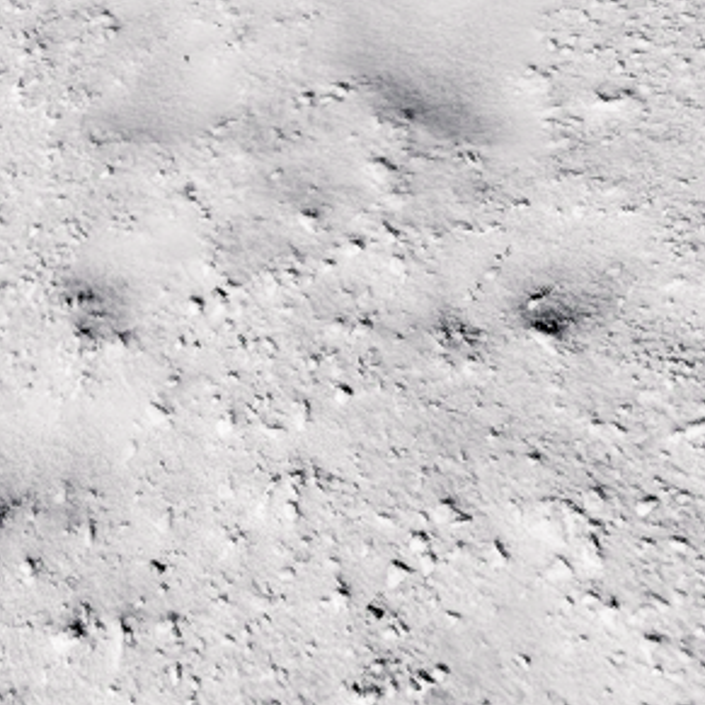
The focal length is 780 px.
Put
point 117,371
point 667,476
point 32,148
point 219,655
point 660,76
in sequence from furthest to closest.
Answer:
point 32,148
point 117,371
point 660,76
point 219,655
point 667,476

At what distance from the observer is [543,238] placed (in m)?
3.33

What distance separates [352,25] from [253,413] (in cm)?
230

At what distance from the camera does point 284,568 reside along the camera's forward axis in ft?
10.4

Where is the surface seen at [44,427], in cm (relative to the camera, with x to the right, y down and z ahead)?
(-151, 34, 382)

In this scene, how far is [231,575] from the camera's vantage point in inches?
127

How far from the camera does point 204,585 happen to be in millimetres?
3242

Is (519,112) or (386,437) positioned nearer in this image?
(386,437)

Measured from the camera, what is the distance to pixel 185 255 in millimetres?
3949

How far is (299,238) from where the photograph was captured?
3.76 metres

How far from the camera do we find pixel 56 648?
132 inches

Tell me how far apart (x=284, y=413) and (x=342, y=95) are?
5.82ft

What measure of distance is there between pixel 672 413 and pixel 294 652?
5.41 ft

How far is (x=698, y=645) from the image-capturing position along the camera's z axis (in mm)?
2615

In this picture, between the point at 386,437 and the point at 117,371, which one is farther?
the point at 117,371

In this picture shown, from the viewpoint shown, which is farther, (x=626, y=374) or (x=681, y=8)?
(x=681, y=8)

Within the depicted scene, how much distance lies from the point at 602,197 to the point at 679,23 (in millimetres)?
1026

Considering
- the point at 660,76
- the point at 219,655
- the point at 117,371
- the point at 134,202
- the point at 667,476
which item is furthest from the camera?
the point at 134,202

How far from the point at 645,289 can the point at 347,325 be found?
1.25m

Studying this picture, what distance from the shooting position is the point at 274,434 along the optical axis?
133 inches

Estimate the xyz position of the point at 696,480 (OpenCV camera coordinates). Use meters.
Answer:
(1.19, 0.43, 2.79)

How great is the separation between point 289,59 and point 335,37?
0.96 ft

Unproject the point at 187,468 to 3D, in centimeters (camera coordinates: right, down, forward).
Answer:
(-73, 49, 347)
